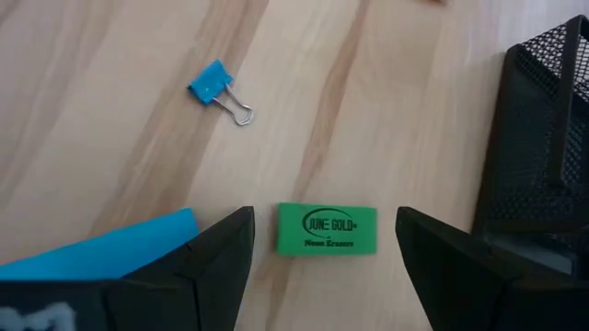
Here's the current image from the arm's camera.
How far do I shift left or right to line up with the blue binder clip? In centimeters, please. Format: JSON Count right as positive. -> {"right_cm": -3.9}
Find the offset of the green eraser from the fingertip point, expressed in the gripper frame. In centimeters, please. Format: JSON Use signs: + is right and up and forward. -> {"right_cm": 0.2, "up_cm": -0.8, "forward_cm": 0.4}
For alignment with the blue binder clip, how much vertical motion in the tool frame does the gripper need? In centimeters, please. Format: JSON Count up as positive. -> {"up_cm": 4.4}
